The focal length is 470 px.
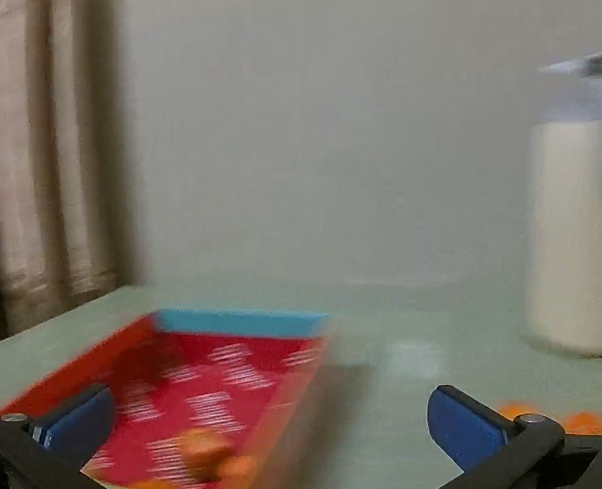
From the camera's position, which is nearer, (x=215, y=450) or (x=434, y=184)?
(x=215, y=450)

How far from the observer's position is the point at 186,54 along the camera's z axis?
2.259ft

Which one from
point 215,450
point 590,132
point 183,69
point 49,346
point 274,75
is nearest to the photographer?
point 215,450

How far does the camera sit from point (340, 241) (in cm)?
64.0

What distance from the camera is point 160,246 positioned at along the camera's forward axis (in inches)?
30.48

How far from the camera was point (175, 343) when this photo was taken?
1.426 feet

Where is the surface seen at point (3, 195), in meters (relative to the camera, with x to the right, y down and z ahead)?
(-0.509, -0.091, 0.708)

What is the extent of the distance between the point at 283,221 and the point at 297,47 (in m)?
0.244

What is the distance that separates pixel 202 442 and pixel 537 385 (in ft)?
0.893

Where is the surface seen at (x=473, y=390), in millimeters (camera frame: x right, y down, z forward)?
(144, 118, 364)

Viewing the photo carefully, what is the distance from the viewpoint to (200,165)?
2.343 ft

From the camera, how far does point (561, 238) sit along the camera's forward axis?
38.9 centimetres

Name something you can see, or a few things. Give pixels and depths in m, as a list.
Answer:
- tall cream thermos jug (587, 229): 0.366 m
- shallow colourful box (210, 388): 0.393 m

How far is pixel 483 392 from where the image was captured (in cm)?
36.0

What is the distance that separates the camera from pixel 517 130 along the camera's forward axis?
20.42 inches

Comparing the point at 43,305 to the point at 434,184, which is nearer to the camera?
the point at 434,184

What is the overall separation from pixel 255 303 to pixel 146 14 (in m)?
0.511

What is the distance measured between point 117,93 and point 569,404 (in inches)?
31.13
